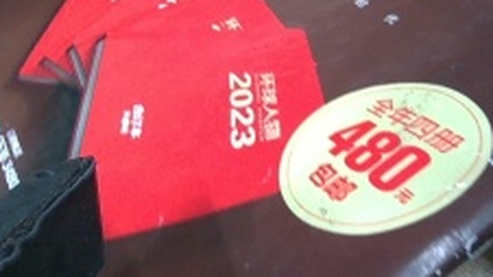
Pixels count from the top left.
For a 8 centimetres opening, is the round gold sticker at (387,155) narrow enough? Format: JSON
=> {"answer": true}
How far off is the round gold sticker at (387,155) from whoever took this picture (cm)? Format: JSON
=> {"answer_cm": 9.2}
